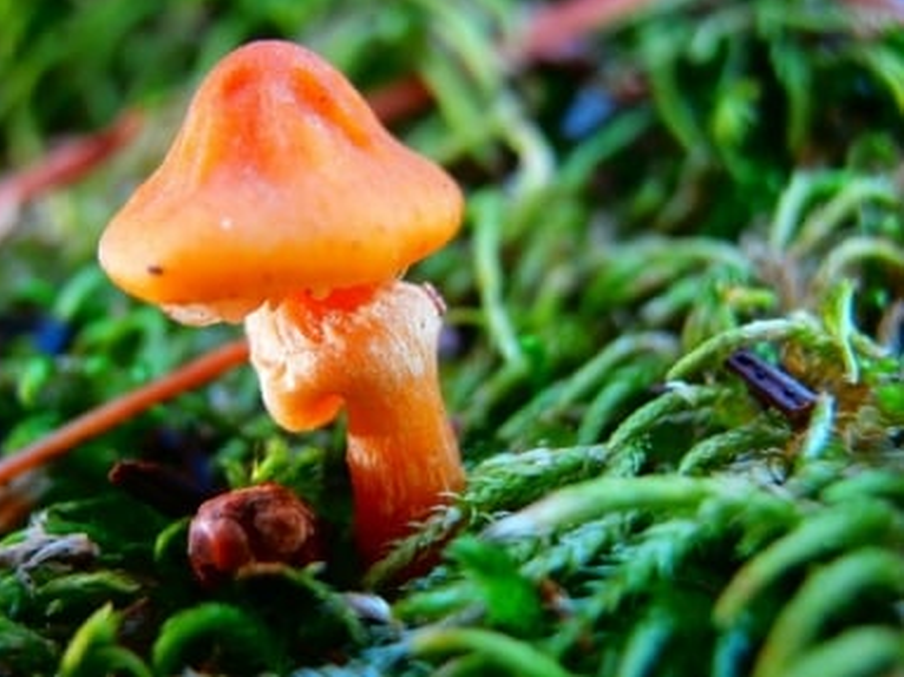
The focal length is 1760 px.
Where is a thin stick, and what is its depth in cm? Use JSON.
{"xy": [57, 444], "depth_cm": 8.1}
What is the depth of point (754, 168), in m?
0.10
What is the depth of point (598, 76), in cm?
10.4
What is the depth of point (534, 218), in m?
0.10
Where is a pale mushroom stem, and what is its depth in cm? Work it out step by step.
Location: (371, 395)
Opposite edges: (308, 296), (423, 517)
Span in the image = √((423 - 308)² + (517 - 296)²) = 249 px
Actual span ≈ 1.0 cm
Depth = focal length × actual span / span in the image = 1760 × 1.0 / 249 = 7.1 cm
